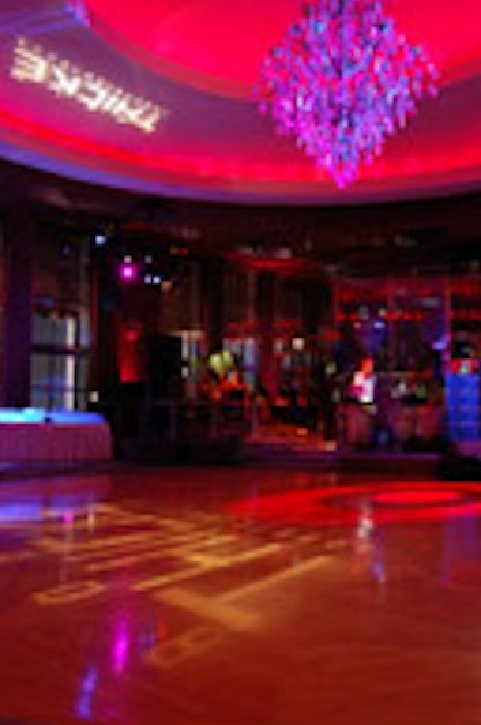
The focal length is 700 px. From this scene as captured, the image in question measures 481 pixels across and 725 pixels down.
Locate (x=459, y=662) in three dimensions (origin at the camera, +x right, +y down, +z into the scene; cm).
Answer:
(77, 106, 245)

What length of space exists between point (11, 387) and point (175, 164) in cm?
480

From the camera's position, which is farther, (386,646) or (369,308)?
(369,308)

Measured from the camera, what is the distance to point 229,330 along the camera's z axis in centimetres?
1657

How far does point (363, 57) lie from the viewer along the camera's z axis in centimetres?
621

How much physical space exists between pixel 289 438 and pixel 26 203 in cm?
656

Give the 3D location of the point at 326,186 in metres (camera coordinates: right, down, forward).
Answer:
(1.54, -3.17, 12.60)

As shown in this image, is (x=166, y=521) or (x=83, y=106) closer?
(x=166, y=521)

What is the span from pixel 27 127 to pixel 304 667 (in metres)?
9.92

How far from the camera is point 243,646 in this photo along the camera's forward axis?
8.55ft

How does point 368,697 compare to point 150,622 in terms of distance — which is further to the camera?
point 150,622

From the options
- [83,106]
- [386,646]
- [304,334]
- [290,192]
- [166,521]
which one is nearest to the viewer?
[386,646]

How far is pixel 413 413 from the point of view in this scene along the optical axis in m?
11.5

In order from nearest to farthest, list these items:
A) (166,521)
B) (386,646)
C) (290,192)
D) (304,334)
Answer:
(386,646) < (166,521) < (290,192) < (304,334)

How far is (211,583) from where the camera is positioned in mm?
3579

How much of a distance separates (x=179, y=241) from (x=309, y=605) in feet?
38.5

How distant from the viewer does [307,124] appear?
6.93 metres

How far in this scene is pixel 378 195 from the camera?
41.1ft

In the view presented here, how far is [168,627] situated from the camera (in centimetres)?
284

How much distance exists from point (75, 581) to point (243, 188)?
32.7 ft

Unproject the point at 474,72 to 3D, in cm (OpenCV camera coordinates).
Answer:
(300, -371, 900)

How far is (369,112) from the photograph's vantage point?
663cm

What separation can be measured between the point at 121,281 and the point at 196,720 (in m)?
12.9
